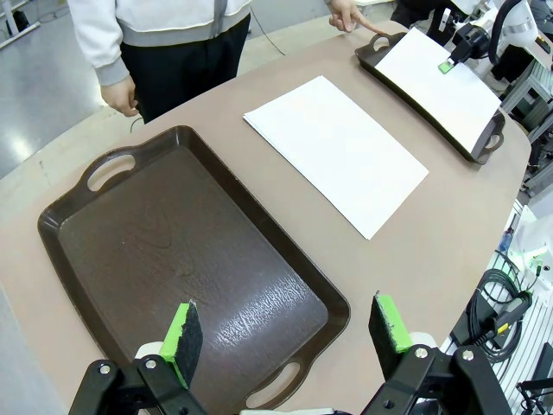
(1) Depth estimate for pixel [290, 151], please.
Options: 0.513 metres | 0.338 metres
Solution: 0.513 metres
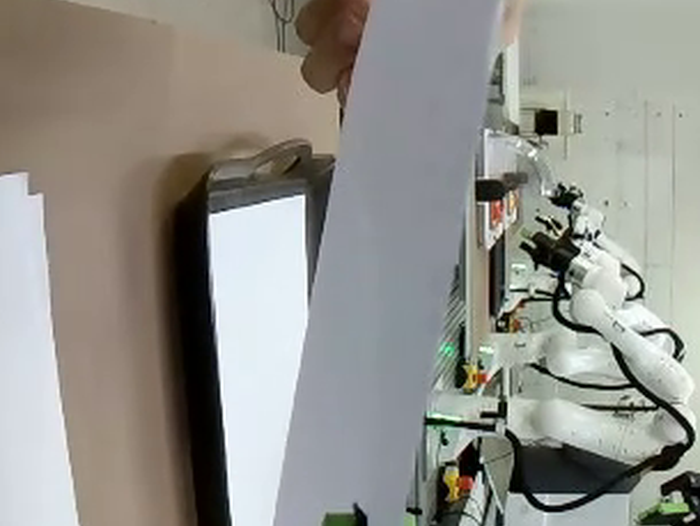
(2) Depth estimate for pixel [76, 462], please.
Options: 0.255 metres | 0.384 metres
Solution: 0.384 metres
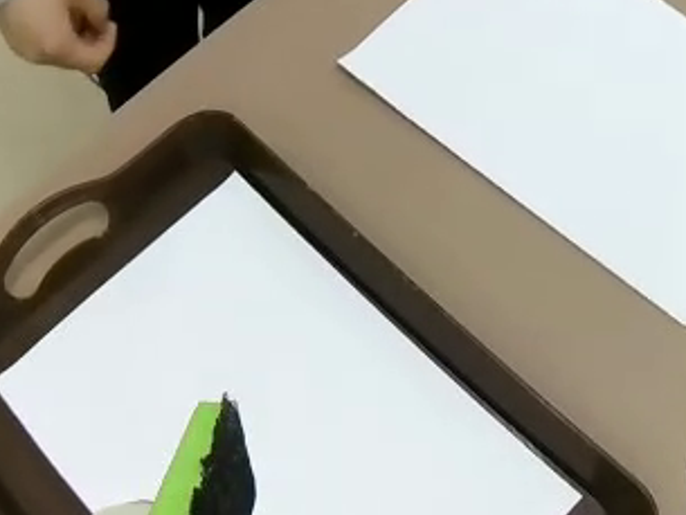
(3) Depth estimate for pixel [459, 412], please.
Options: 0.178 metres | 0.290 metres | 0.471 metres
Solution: 0.471 metres
